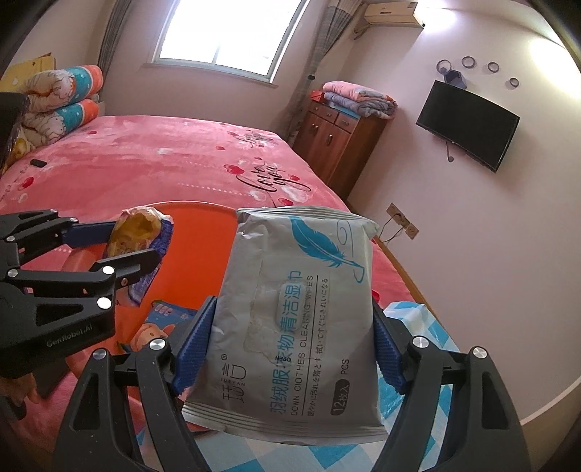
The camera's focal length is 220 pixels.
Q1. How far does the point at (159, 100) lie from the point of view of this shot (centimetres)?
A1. I'd say 170.4 centimetres.

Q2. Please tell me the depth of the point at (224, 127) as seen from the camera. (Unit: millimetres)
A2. Close to 1326 millimetres.

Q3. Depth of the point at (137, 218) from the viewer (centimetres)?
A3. The depth is 13.8 centimetres.

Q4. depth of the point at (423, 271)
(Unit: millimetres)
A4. About 1397 millimetres.

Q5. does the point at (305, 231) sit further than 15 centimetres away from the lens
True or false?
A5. false

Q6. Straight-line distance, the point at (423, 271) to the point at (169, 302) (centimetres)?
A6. 159.3 centimetres

